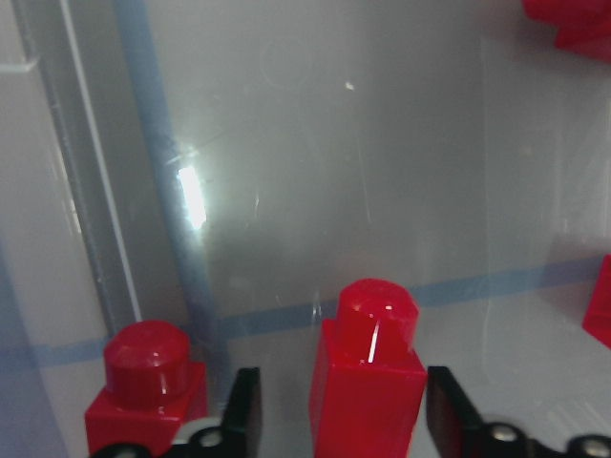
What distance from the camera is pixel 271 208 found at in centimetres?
15.8

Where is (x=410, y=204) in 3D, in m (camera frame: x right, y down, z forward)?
(0.037, -0.010, 0.161)

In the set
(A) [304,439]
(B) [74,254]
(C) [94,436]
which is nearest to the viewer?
(C) [94,436]

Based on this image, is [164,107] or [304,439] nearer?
[164,107]

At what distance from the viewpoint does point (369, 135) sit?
0.153m

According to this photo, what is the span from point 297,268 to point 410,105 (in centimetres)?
7.0

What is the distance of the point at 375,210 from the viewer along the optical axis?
0.527 ft

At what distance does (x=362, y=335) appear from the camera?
0.138 m

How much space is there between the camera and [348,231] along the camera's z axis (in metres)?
0.162

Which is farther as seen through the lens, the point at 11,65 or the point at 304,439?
the point at 304,439

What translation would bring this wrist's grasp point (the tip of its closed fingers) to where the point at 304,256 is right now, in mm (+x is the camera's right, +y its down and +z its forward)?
(-14, -48, 4)

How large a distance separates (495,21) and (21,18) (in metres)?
0.151

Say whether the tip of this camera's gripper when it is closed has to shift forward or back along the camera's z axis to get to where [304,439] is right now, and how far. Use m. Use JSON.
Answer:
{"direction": "forward", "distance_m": 0.025}

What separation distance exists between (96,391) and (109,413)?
4.4 centimetres

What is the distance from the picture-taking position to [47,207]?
15.3cm

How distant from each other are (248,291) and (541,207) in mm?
113

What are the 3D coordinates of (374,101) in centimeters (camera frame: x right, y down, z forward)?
(2.3, -4.4, 15.0)

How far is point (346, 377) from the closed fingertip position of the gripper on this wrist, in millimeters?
27

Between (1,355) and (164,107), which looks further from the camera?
(1,355)

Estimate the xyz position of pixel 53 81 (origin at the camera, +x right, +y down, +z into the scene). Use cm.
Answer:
(-8.2, -4.8, 14.3)

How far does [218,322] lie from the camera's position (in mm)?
169

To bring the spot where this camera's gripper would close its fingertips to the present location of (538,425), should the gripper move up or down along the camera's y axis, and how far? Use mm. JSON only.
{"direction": "down", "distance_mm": 26}

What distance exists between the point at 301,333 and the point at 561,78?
13.0 cm

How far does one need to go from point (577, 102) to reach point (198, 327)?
159 millimetres

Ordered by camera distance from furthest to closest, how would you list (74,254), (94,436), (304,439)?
(304,439) → (74,254) → (94,436)

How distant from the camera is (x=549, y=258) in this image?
6.65 inches

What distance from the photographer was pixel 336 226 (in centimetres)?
16.1
